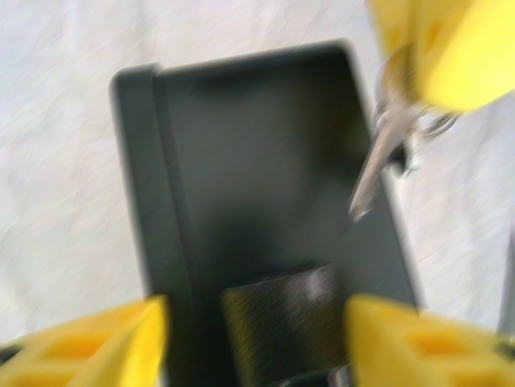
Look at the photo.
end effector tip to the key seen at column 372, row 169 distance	5.3 centimetres
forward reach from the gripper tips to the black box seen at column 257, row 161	3.0 centimetres
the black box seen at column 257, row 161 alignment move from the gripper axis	Right: 0.1 centimetres and up: 3.6 centimetres
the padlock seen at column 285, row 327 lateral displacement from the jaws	Right: 0.8 centimetres
